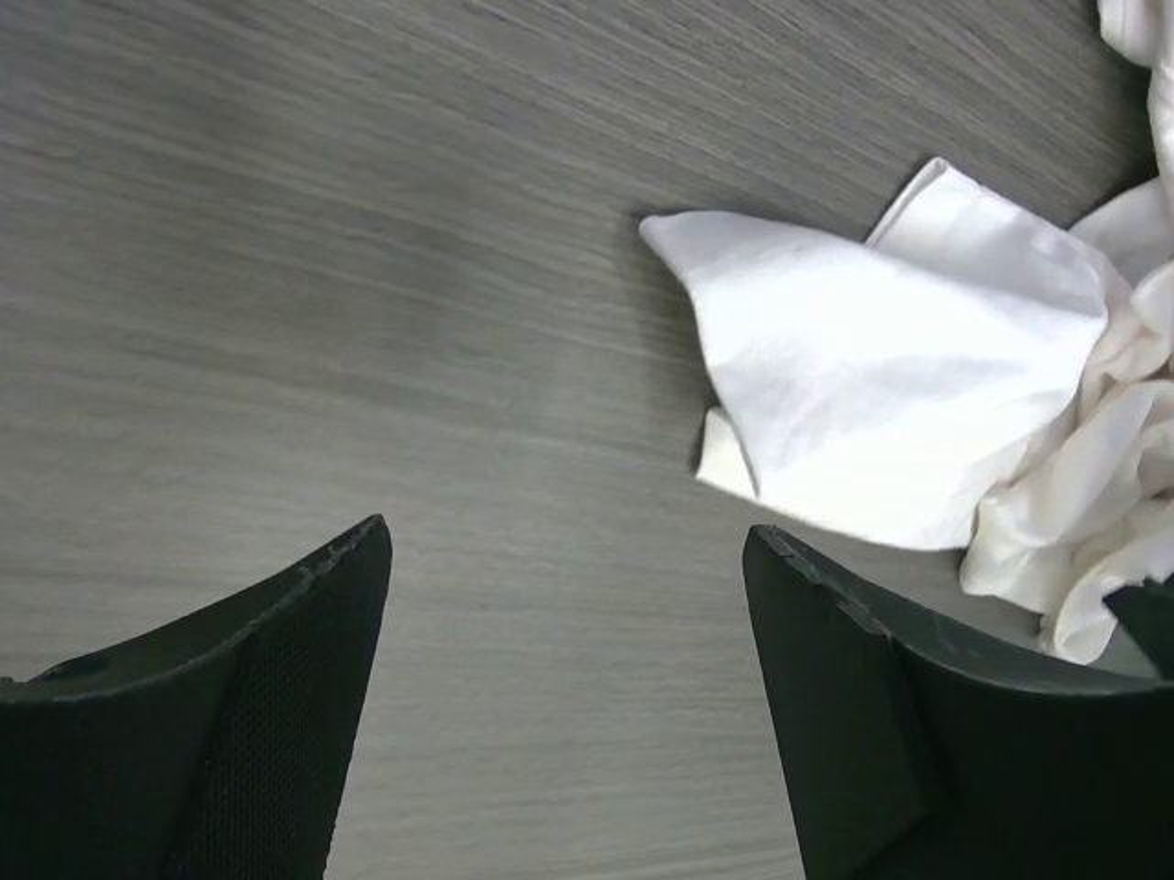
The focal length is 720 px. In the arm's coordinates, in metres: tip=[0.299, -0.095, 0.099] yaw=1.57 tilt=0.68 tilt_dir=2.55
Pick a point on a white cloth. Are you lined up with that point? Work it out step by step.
White cloth: at (951, 380)
Where the gripper would land if lowered straight down: (460, 422)
Gap right in the picture ~ 0.153 m
Gap up in the picture ~ 0.008 m
Picture right, in the arm's axes = (cos(yaw), sin(yaw)) = (cos(1.57), sin(1.57)) = (0.001, 1.000)
Picture up, in the arm's axes = (-sin(yaw), cos(yaw)) = (-1.000, 0.001)
Move = gap right * picture right + gap up * picture up = 0.153 * (0.001, 1.000) + 0.008 * (-1.000, 0.001) = (-0.008, 0.153) m
New position = tip + move = (0.299, -0.095) + (-0.008, 0.153) = (0.291, 0.058) m
Distance to move = sqrt((-0.008)**2 + 0.153**2) = 0.153 m
Lined up (within 0.02 m)? 0.153 >= 0.02, so no
